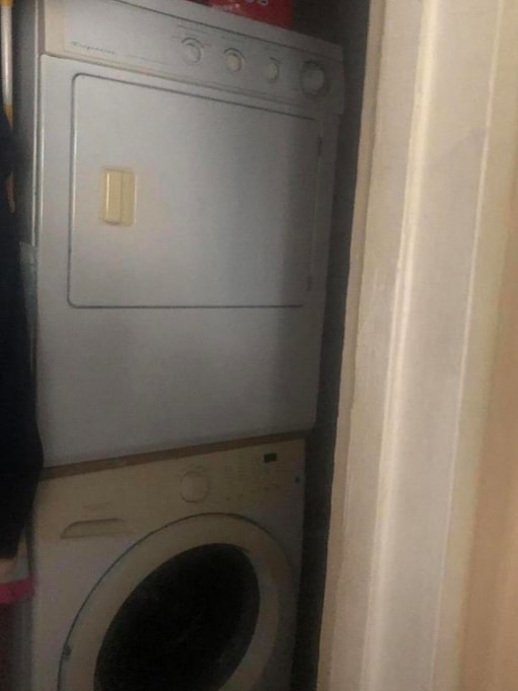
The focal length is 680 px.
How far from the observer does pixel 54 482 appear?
117 centimetres

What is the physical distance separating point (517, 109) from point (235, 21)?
2.53 feet

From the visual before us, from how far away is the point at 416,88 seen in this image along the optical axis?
0.59 meters

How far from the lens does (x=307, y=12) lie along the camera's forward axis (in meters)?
1.76

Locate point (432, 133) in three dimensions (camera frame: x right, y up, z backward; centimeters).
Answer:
(15, 19, -59)

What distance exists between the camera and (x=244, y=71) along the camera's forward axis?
1.23m

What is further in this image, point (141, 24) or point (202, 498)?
point (202, 498)

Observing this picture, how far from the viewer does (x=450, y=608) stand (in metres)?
0.65

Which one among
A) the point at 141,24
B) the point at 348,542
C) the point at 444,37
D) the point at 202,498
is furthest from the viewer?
the point at 202,498

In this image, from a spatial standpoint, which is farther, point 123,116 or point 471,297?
point 123,116

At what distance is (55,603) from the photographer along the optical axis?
1.19 metres

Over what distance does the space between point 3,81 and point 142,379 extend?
1.74 ft

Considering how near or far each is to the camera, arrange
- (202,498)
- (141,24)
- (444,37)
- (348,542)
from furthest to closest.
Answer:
(202,498)
(141,24)
(348,542)
(444,37)

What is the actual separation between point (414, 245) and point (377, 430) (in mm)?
180

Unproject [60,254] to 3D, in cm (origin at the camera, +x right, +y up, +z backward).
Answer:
(-32, 15, -110)

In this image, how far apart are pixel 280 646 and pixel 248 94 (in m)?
1.16

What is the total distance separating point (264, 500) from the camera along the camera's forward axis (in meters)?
1.42

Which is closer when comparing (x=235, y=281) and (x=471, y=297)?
(x=471, y=297)

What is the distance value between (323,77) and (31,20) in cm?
55

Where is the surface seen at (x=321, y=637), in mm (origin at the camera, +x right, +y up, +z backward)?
(70, -326, -751)

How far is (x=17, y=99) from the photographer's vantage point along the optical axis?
3.60 ft

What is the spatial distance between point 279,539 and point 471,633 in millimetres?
817

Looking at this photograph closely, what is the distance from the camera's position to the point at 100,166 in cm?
111
